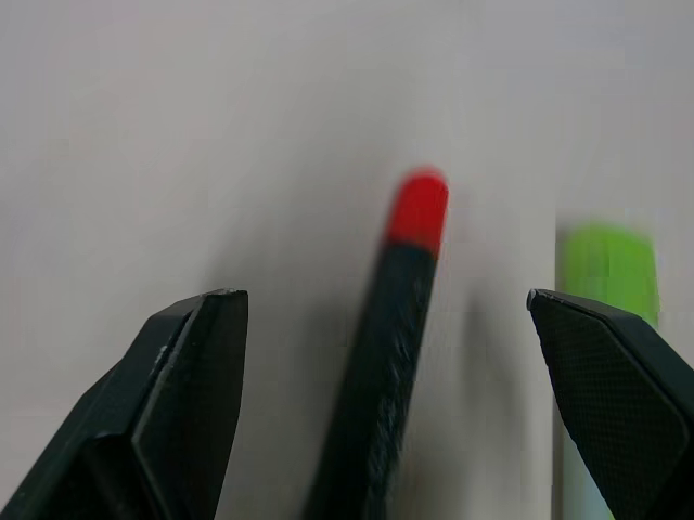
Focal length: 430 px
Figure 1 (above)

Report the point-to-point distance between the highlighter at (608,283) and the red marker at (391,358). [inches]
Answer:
Approx. 2.8 inches
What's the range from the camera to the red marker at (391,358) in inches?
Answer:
Approx. 4.0 inches
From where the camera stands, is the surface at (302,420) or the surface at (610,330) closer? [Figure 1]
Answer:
The surface at (610,330)
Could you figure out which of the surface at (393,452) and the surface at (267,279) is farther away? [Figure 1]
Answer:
The surface at (267,279)
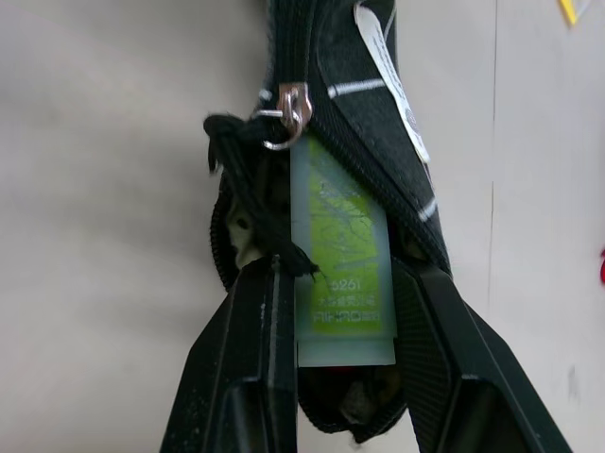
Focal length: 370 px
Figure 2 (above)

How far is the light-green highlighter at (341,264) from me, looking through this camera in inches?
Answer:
Approx. 3.3 inches
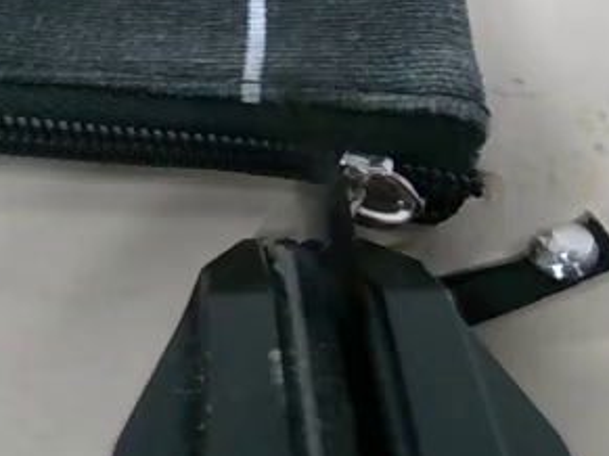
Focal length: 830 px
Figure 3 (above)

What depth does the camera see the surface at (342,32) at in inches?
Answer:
Approx. 3.9 inches
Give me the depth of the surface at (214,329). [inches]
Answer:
Approx. 2.8 inches
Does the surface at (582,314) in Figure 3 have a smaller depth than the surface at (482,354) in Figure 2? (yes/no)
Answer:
No
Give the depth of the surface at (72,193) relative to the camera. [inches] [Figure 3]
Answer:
Approx. 4.1 inches
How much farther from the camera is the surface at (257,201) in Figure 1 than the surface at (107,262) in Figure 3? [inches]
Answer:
1.4 inches
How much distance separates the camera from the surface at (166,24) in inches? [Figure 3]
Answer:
Approx. 3.9 inches
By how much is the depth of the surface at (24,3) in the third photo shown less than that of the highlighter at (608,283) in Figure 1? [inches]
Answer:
0.8 inches
